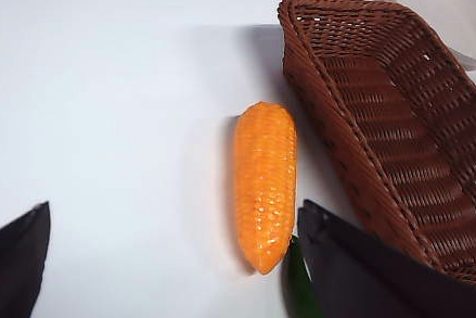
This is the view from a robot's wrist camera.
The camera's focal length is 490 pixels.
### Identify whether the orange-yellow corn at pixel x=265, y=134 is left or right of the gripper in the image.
right

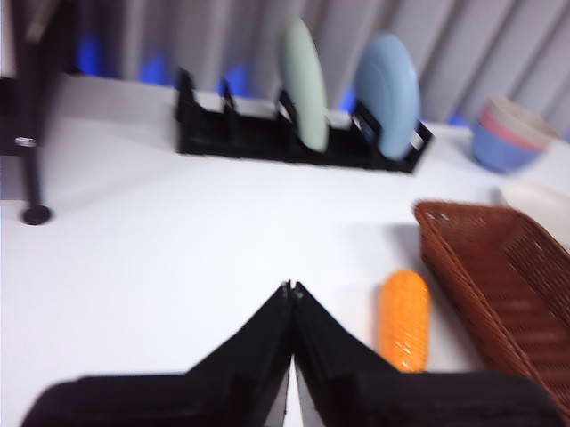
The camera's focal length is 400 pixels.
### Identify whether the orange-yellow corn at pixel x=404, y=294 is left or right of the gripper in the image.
right

